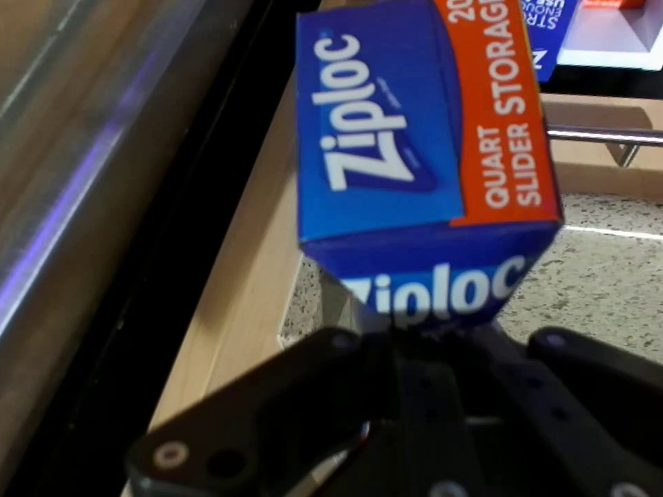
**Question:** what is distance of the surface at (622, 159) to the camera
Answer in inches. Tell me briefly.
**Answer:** Measured from the camera, the surface at (622, 159) is 15.4 in away.

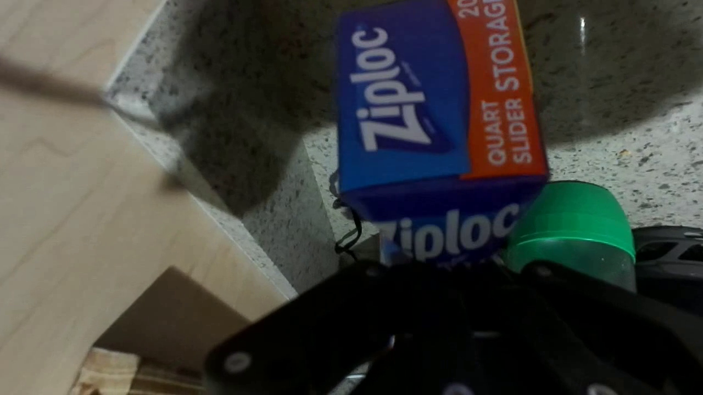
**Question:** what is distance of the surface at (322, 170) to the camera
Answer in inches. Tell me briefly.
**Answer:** Measured from the camera, the surface at (322, 170) is 14.6 in away.

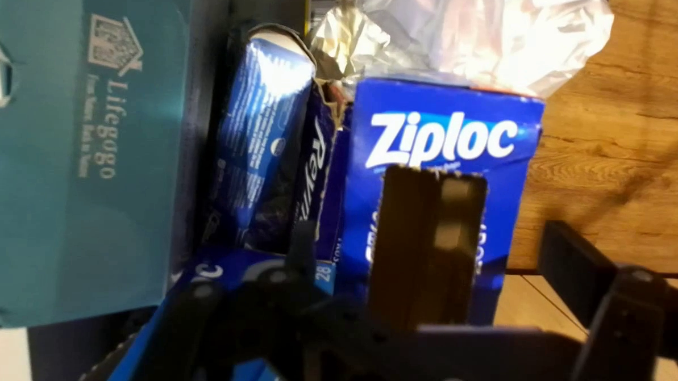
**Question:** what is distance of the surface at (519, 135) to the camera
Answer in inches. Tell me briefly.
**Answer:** Measured from the camera, the surface at (519, 135) is 5.1 in away.

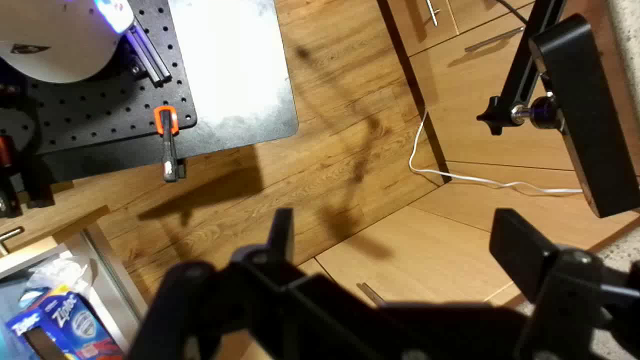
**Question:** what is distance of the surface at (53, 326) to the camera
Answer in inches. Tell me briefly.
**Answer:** Measured from the camera, the surface at (53, 326) is 23.4 in away.

